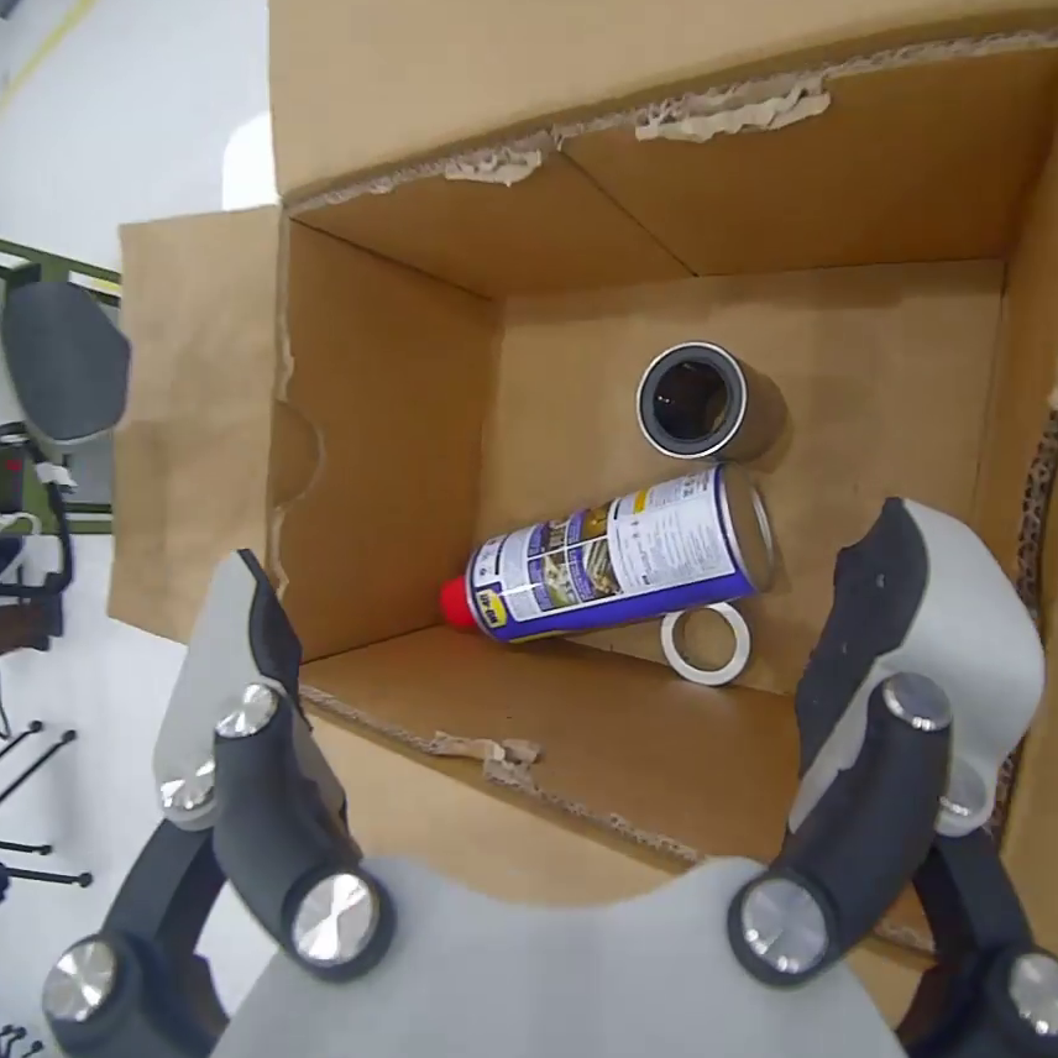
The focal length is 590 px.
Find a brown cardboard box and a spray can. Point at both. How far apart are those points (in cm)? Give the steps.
Brown cardboard box: pixel (910, 255), depth ≈ 25.2 cm
Spray can: pixel (690, 540), depth ≈ 26.9 cm
Gap in the image plane ≈ 16.0 cm
Depth gap = 26.9 - 25.2 = 1.7 cm
Distance = √(gap in the image plane² + depth gap²) = √(16.0² + 1.7²) = 16.1 cm
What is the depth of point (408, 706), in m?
0.265
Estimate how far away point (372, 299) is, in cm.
32.0
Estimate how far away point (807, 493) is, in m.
0.302
